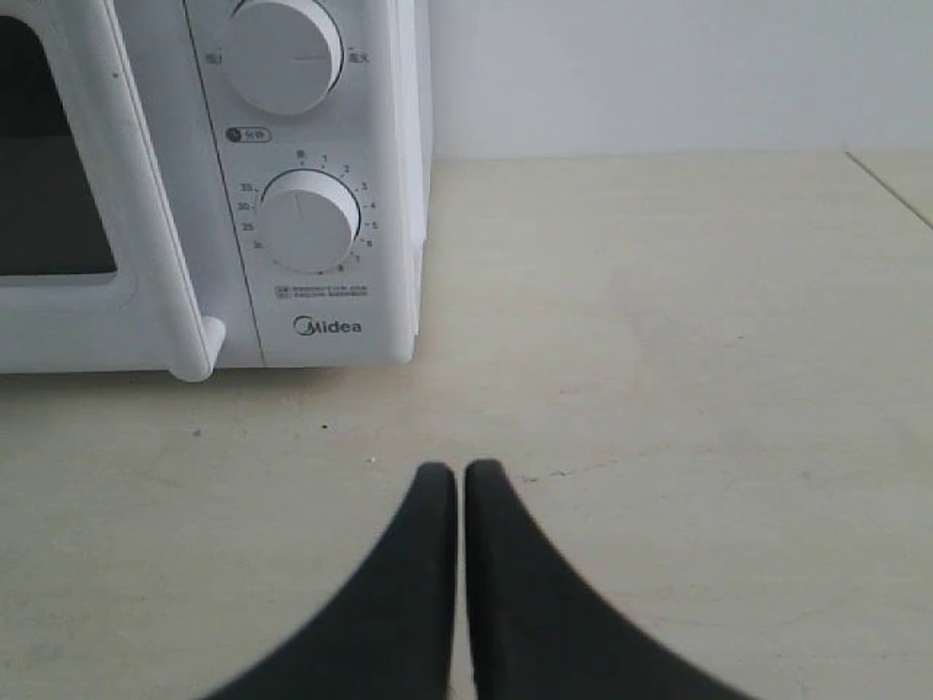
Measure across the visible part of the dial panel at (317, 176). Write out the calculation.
Physical span ≈ 7.8 cm
Opposite edges: (227, 184), (398, 169)
Span in the image = √((398 - 227)² + (184 - 169)²) = 172 px
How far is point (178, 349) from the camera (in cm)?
34.7
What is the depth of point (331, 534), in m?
0.324
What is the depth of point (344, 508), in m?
0.335
